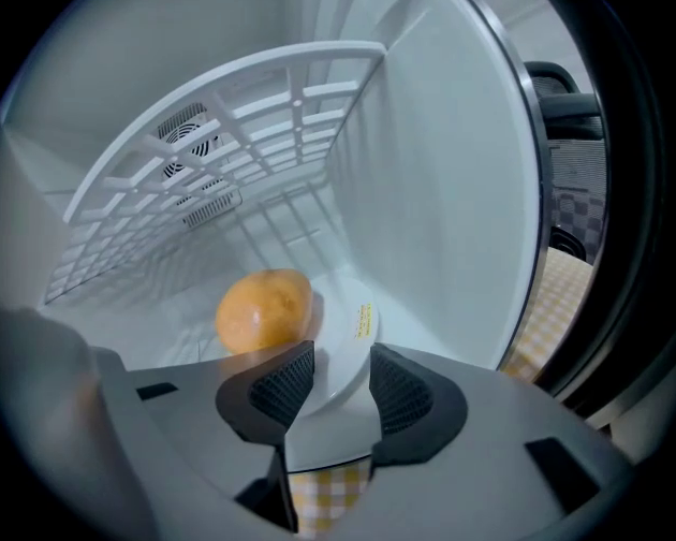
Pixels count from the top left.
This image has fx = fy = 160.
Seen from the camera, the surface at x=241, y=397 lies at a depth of 44 mm.
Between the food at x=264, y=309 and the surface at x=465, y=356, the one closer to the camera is the surface at x=465, y=356.
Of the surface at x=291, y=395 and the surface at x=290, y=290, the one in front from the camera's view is the surface at x=291, y=395.
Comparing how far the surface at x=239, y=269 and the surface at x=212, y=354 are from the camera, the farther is the surface at x=239, y=269.
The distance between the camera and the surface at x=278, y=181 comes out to 188 mm.
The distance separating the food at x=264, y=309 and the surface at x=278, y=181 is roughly 167 mm.
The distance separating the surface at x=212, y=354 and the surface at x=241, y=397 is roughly 181 mm.
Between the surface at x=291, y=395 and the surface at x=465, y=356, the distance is 101 mm.
